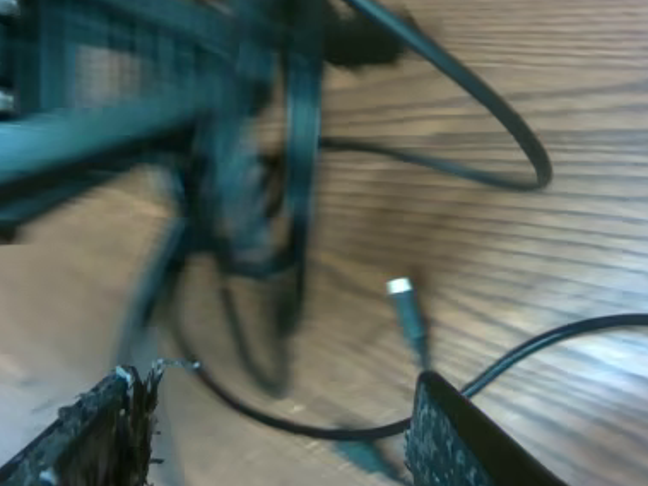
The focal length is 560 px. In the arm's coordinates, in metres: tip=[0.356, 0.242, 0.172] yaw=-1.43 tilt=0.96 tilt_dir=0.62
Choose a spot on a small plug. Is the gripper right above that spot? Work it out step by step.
Small plug: pixel (409, 315)
Where the gripper would land: (521, 410)
Error right in the image ≈ -0.046 m
Error up in the image ≈ 0.044 m
Image right, in the arm's axes = (cos(yaw), sin(yaw)) = (cos(-1.43), sin(-1.43)) = (0.140, -0.990)
Image up, in the arm's axes = (-sin(yaw), cos(yaw)) = (0.990, 0.140)
Move = error right * image right + error up * image up = -0.046 * (0.140, -0.990) + 0.044 * (0.990, 0.140) = (0.037, 0.052) m
Goal = tip + move = (0.356, 0.242) + (0.037, 0.052) = (0.393, 0.294) m
Length of the move = sqrt(0.037^2 + 0.052^2) = 0.064 m
Lined up (within 0.02 m)? 0.064 >= 0.02, so no
